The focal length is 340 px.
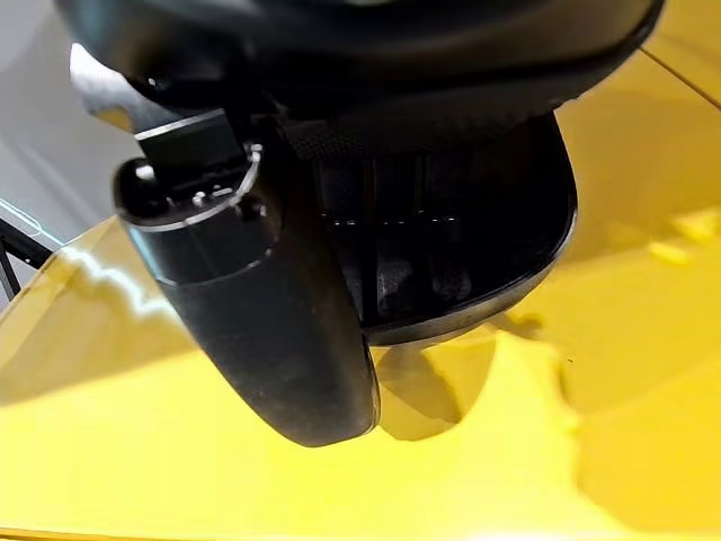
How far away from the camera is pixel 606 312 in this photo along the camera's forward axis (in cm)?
13.2

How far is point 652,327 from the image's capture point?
122 mm

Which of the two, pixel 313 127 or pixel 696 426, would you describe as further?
pixel 696 426

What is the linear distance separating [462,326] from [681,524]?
7.6 centimetres

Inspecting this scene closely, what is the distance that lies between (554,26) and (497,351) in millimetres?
118

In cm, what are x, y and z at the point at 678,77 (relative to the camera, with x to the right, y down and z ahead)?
(18.7, -12.0, 19.6)

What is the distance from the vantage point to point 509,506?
0.351ft

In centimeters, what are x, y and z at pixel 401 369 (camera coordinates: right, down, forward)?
(1.9, 4.0, 15.4)

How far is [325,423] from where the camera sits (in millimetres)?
79

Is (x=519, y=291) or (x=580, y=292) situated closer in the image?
(x=519, y=291)

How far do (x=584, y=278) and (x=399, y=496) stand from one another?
0.375 ft

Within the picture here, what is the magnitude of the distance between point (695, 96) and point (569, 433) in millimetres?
197

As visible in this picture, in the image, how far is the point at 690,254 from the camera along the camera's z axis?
13.2 cm

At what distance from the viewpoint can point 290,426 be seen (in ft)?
0.258

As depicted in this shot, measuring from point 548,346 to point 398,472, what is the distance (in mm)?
75

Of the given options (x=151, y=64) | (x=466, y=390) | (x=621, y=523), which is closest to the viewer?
(x=151, y=64)

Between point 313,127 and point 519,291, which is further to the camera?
point 519,291

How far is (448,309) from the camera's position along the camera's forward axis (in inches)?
3.85

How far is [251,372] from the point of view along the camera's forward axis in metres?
0.067

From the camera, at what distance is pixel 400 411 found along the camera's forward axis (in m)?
0.142

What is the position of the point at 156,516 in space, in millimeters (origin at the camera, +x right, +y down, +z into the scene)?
(-102, 117, 170)

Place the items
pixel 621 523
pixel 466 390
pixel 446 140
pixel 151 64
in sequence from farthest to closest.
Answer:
pixel 466 390, pixel 621 523, pixel 446 140, pixel 151 64

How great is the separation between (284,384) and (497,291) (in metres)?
0.064
